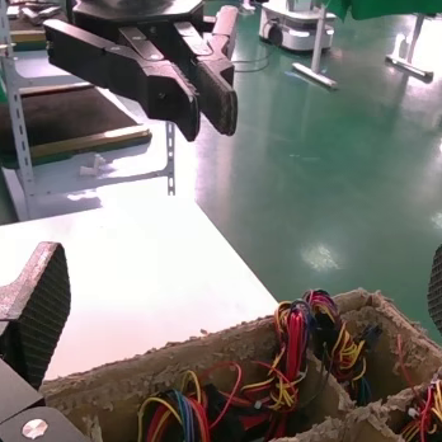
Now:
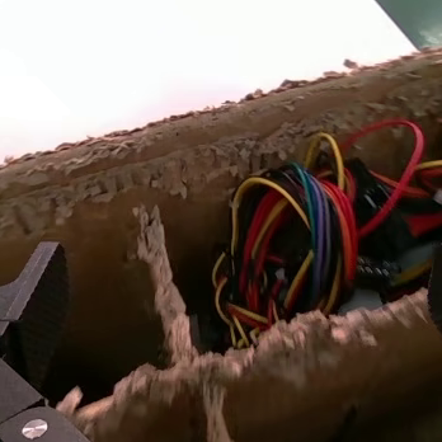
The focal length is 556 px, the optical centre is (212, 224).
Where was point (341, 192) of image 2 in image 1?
[199, 404]
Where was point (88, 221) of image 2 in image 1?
hidden
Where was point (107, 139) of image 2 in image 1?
[69, 377]
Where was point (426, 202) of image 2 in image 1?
[249, 408]
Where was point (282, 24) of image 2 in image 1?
[172, 276]
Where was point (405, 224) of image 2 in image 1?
[240, 421]
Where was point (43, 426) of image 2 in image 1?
on the gripper
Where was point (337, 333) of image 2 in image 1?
out of view
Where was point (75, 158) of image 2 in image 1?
[51, 389]
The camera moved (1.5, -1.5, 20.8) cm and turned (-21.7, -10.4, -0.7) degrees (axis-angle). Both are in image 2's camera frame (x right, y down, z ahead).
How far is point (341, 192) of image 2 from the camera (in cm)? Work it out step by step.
In image 1: (199, 404)
Lens distortion: small
Corrected for the turn = (199, 404) rotated by (21.7, 10.4, 0.7) degrees = (299, 188)
Disparity in x = 299 − 341 = -42 px
Pixels from centre = 299 − 212 = 87 px
Depth = (focal length × move right − pixels from centre × move ahead) ÷ disparity = (556 × 1.5 − 87 × 20.8) ÷ (-42) = (834 − 1809.6) ÷ (-42) = -975.6 ÷ (-42) = 23.2 cm
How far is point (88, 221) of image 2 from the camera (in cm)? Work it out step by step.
In image 1: hidden, so can't triangulate
Depth ≈ 24.5 cm
